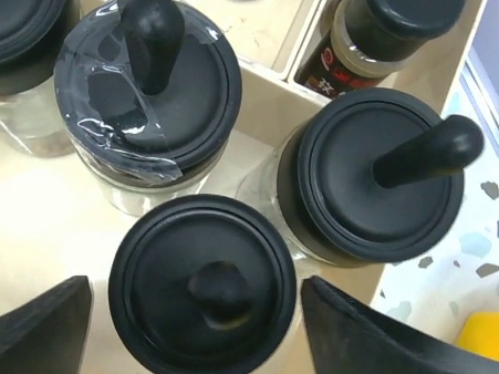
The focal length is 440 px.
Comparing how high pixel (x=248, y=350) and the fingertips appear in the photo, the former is lower.
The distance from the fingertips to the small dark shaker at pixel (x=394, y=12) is 12.6 centimetres.
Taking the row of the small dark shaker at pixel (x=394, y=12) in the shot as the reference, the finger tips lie below it.
